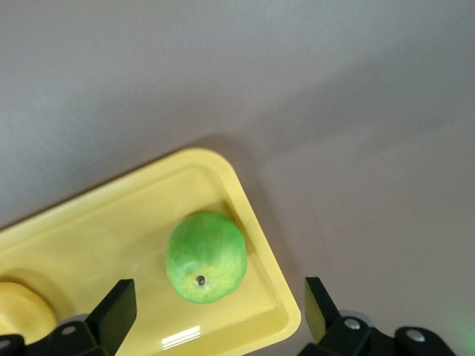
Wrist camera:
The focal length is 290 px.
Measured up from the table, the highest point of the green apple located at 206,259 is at 7 centimeters.
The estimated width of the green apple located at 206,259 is 7 centimeters.
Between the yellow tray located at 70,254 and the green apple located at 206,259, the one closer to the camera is the green apple.
